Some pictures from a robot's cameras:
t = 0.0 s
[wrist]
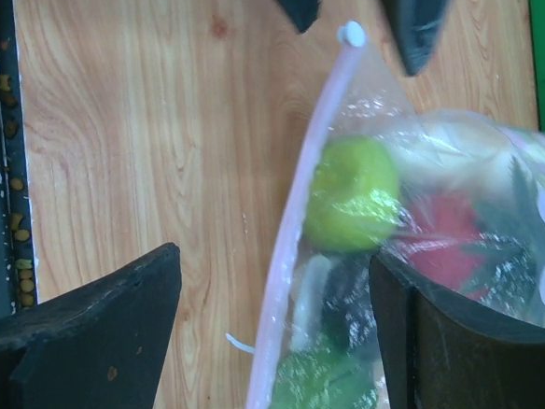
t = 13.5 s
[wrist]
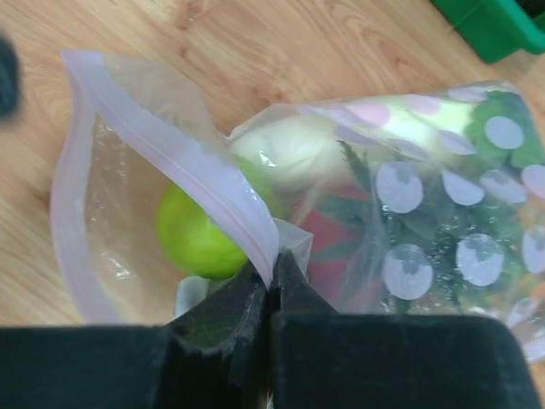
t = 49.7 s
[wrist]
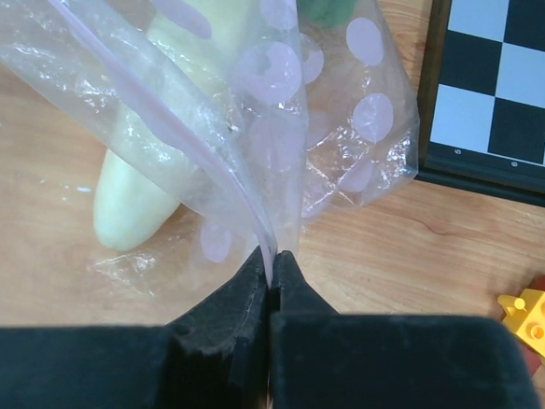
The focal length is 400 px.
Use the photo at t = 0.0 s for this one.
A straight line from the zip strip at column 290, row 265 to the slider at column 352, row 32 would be 5.7 in long.
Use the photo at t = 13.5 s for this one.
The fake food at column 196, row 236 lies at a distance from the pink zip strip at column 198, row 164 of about 3.5 in.
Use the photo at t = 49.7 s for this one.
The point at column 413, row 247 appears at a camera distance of 10.3 in.
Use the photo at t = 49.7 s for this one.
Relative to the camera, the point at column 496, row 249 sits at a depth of 10.3 in.
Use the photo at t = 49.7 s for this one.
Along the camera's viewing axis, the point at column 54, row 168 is 10.3 in out.
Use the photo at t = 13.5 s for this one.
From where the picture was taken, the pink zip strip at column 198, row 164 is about 4.6 in away.
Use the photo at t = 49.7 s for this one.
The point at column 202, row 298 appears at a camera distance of 10.0 in.
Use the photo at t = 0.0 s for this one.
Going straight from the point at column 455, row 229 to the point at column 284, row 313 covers 4.0 in.
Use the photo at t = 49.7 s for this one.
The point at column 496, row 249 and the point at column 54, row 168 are 11.6 in apart.
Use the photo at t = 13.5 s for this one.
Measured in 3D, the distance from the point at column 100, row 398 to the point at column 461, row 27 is 15.4 in.
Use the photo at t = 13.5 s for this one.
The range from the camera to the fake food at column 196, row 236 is 7.9 in.
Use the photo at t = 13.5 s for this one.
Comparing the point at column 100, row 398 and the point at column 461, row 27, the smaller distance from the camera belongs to the point at column 100, row 398.
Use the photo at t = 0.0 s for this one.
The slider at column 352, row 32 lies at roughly 9.5 in from the camera.
